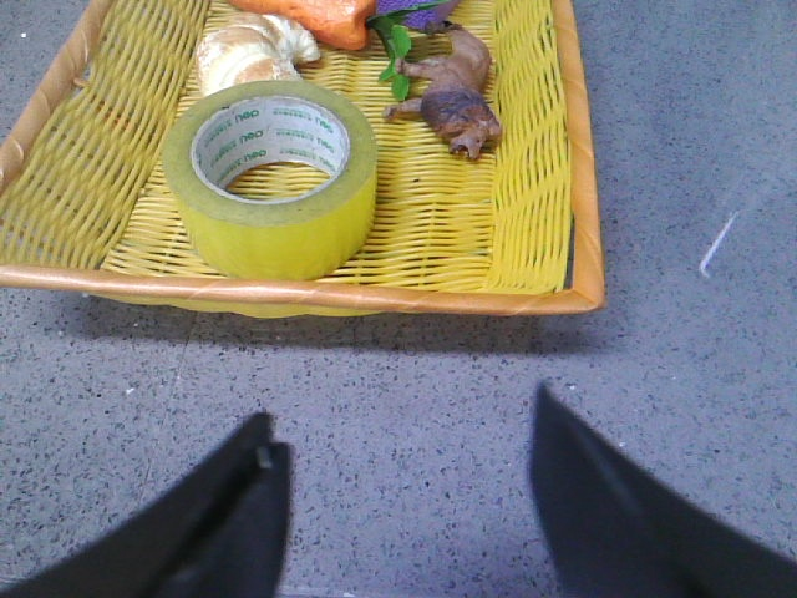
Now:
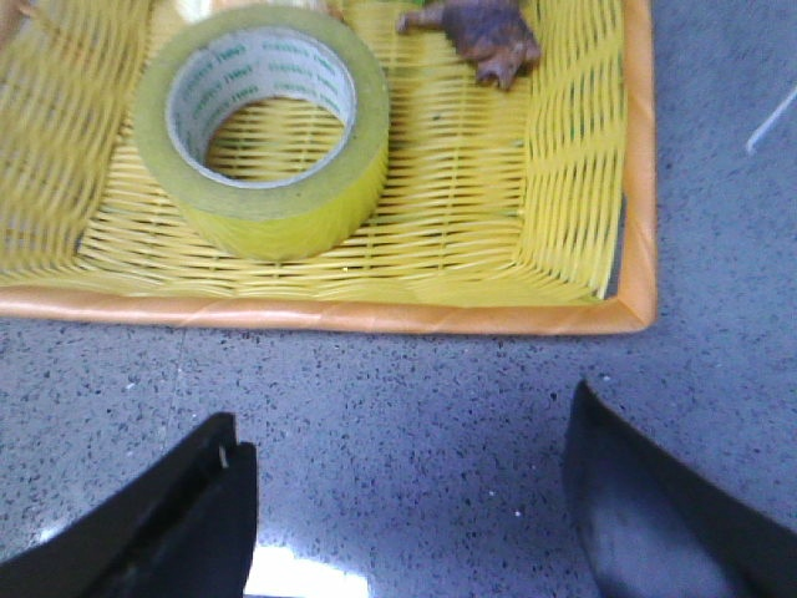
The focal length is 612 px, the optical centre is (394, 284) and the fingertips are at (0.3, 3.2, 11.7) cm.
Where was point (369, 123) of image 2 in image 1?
[360, 161]
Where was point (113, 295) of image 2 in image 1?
[133, 277]
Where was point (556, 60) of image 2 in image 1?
[514, 135]
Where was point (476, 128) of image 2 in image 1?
[450, 189]
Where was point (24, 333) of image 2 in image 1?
[36, 344]
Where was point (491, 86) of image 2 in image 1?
[462, 158]
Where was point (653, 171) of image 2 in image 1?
[595, 193]
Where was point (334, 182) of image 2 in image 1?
[330, 201]
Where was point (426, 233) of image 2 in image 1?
[408, 266]
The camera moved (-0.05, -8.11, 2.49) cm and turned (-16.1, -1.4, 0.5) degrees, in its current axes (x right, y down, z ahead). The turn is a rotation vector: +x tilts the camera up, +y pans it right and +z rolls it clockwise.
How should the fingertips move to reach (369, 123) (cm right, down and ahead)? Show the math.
Match in image 1: (360, 161)
Lens distortion: small
With the camera's turn undone = (360, 161) rotated by (16.1, 1.4, -0.5) degrees = (370, -34)
Shift in y = -34 - 123 = -157 px
Pixels from centre = -34 - 284 = -318 px
Depth = (focal length * move down - pixels from centre * move ahead) / shift = (612 * (-8.11) - (-318) * 2.49) / (-157) = (-4963.32 - (-791.82)) / (-157) = -4171.5 / (-157) = 26.6 cm
Right of the camera = (x - centre x) * depth / focal length = (369 - 394) * 26.6 / 612 = -1.1 cm
Down from the camera = (y - centre y) * depth / focal length = (123 - 284) * 26.6 / 612 = -7.0 cm
Offset = (right, down, depth) - fingertips = (-1.1, -7.0, 26.6) - (0.3, 3.2, 11.7) = (-1.4, -10.2, 14.9) cm
Between the fingers? no
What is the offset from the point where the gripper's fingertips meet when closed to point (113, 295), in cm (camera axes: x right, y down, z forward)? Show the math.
Match in image 1: (133, 277)
Lens distortion: small
With the camera's turn undone = (133, 277) rotated by (16.1, 1.4, -0.5) degrees = (139, 103)
Shift in y = 103 - 295 = -192 px
Pixels from centre = 103 - 284 = -181 px
Depth = (focal length * move down - pixels from centre * move ahead) / shift = (612 * (-8.11) - (-181) * 2.49) / (-192) = (-4963.32 - (-450.69)) / (-192) = -4512.63 / (-192) = 23.5 cm
Right of the camera = (x - centre x) * depth / focal length = (113 - 394) * 23.5 / 612 = -10.8 cm
Down from the camera = (y - centre y) * depth / focal length = (295 - 284) * 23.5 / 612 = 0.4 cm
Offset = (right, down, depth) - fingertips = (-10.8, 0.4, 23.5) - (0.3, 3.2, 11.7) = (-11.1, -2.8, 11.8) cm
Between the fingers? no
